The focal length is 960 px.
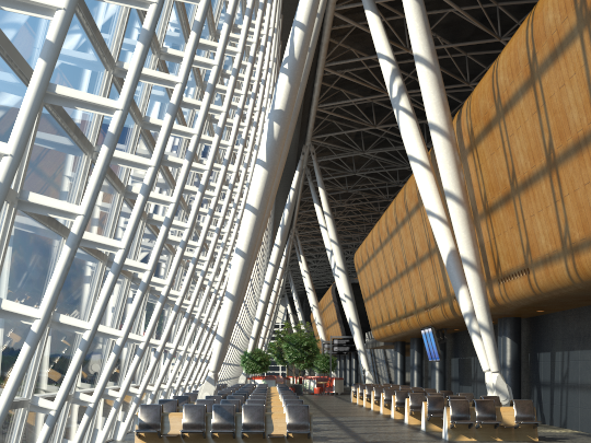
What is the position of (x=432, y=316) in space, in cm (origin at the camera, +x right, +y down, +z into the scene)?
(484, 337, 3440)

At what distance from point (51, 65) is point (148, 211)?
1083cm

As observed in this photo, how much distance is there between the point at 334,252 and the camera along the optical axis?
57.1 meters

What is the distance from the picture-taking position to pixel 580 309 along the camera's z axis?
24.0m

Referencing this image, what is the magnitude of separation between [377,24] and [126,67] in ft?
58.3

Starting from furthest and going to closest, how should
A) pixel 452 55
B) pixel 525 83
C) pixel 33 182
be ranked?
pixel 452 55
pixel 525 83
pixel 33 182

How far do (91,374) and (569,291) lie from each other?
9813mm

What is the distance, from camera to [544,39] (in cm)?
1778

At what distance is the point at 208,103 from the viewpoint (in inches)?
608

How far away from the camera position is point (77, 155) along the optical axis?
39.6ft

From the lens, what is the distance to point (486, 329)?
2502 centimetres

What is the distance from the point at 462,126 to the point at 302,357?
34.0m

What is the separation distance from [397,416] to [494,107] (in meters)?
11.3

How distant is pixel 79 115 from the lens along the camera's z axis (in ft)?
38.6

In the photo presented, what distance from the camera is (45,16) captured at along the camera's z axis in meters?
7.23

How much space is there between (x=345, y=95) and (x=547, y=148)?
1514 inches

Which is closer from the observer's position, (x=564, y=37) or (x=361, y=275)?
(x=564, y=37)

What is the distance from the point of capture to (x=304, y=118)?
51019mm

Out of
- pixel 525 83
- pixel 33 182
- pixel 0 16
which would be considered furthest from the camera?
pixel 525 83

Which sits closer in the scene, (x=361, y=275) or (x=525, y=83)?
(x=525, y=83)

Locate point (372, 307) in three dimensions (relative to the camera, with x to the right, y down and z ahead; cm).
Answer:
(405, 455, 5101)

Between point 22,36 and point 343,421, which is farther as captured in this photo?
point 343,421

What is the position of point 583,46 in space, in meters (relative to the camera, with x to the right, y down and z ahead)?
(4.49, -2.67, 16.13)
